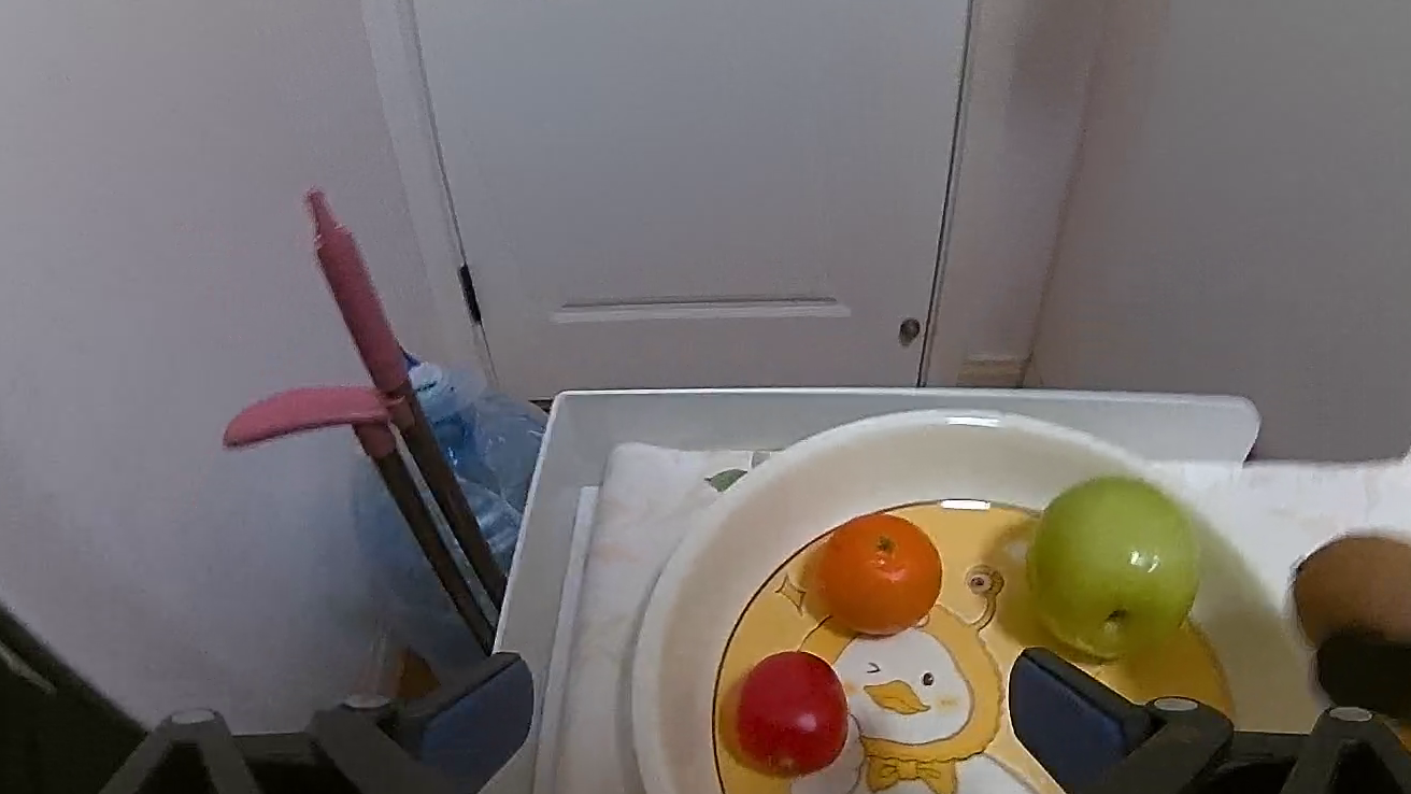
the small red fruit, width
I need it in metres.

0.030 meters

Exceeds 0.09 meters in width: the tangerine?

no

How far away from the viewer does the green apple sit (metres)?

0.206 meters

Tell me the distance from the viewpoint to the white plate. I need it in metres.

0.216 meters

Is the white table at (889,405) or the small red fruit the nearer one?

the small red fruit

